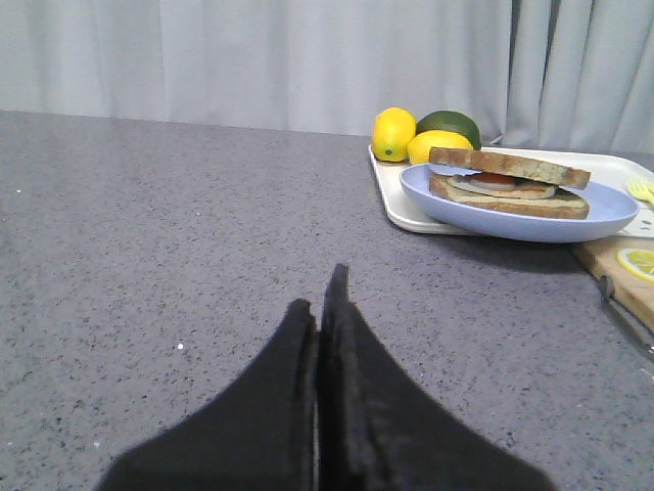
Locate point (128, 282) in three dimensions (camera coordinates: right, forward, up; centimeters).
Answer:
(-15.2, 38.3, -4.6)

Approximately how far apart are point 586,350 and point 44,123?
0.738 m

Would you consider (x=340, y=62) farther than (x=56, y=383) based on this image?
Yes

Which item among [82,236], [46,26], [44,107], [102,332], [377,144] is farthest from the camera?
[44,107]

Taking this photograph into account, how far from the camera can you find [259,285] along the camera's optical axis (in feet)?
1.282

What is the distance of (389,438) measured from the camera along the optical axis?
66 millimetres

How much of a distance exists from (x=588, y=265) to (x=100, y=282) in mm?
406

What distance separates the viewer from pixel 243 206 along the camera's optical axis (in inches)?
20.61

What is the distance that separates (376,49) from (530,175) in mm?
359

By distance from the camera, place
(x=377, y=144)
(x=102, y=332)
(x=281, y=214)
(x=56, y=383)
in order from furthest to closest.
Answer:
(x=377, y=144) > (x=281, y=214) > (x=102, y=332) > (x=56, y=383)

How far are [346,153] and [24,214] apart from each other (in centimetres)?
39.8

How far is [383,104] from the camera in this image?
0.775 meters

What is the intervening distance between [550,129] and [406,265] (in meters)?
0.495

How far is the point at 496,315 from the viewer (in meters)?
0.377

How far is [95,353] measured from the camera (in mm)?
312

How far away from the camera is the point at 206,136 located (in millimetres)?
730

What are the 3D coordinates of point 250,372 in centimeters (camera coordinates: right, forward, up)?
(-1.3, 8.6, -2.6)

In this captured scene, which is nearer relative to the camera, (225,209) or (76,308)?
(76,308)

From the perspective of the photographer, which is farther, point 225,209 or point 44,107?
point 44,107

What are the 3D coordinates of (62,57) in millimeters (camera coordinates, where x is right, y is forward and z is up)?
(-383, 730, 238)

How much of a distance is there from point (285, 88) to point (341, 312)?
68.6cm

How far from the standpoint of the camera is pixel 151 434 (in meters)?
0.262

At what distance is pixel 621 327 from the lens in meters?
0.369
